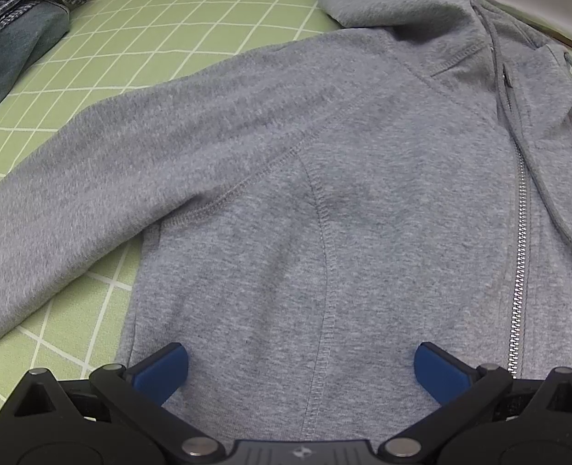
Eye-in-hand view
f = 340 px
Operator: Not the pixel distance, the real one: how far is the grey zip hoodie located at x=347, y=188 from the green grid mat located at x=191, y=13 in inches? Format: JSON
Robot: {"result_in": 10.5}
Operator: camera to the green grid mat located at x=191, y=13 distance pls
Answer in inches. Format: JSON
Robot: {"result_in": 11.5}
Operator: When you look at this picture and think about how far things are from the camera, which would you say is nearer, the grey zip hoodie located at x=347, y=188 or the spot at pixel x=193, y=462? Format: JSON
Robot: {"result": "spot at pixel x=193, y=462"}
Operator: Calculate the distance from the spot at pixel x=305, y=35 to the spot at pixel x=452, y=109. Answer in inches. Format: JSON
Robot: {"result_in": 5.7}
